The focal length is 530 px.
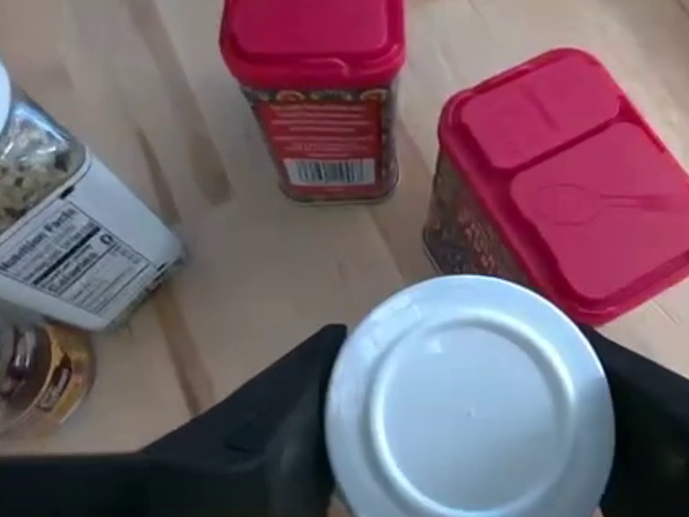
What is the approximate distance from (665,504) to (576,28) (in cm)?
22.1

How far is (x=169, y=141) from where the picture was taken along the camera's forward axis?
0.221m

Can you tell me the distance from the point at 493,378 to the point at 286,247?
0.134 metres

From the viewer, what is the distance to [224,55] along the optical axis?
136 mm

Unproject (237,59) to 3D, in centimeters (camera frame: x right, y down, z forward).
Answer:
(-2.6, -5.0, 13.5)

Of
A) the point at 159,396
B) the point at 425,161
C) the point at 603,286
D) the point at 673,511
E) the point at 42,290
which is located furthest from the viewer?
the point at 425,161

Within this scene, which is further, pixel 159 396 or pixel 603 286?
pixel 159 396

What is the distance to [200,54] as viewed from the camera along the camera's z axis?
0.768ft

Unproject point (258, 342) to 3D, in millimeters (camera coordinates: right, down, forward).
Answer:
(-30, 30, 191)

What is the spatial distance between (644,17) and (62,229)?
24.7 cm

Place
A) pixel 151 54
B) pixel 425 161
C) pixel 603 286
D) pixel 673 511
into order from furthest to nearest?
pixel 151 54 > pixel 425 161 > pixel 603 286 > pixel 673 511

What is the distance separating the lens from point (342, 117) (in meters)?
0.150

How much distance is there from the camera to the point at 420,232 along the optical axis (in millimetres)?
200

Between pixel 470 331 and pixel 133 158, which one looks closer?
pixel 470 331

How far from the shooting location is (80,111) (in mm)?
229

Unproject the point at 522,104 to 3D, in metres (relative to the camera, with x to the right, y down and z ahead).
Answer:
(0.043, -0.037, 0.122)

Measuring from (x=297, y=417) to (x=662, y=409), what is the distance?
0.049 m

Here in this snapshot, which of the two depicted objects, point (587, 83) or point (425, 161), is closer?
point (587, 83)

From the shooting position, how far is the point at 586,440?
2.90 inches

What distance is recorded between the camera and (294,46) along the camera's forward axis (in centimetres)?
13.3

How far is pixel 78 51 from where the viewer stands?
239mm

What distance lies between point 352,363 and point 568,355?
3.3 centimetres

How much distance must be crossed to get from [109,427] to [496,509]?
5.98 inches
